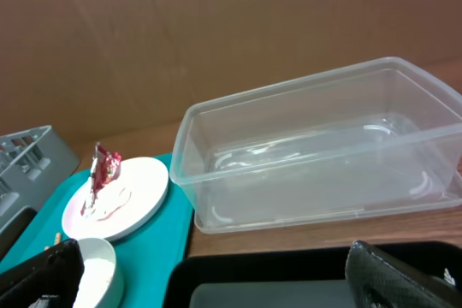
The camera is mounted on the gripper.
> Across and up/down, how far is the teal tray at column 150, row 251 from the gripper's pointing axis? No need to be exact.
86 mm left and 203 mm down
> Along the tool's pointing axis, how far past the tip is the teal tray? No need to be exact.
211 mm
